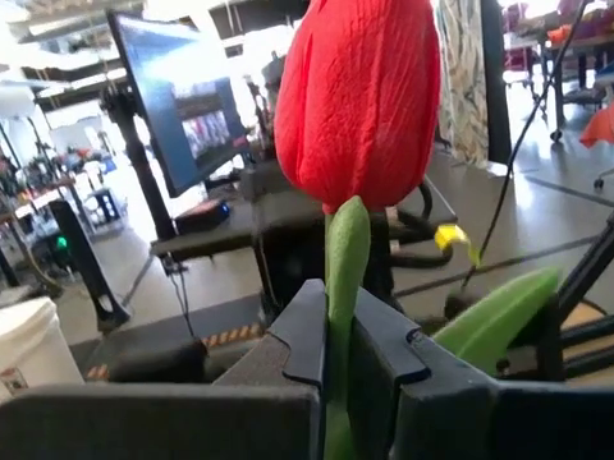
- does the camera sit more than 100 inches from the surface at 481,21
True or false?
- True.
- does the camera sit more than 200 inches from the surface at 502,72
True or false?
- False.
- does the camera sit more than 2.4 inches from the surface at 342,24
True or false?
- True.
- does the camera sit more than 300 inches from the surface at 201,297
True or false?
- False.
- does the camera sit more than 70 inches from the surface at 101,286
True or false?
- True.
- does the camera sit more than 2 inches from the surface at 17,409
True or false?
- False.
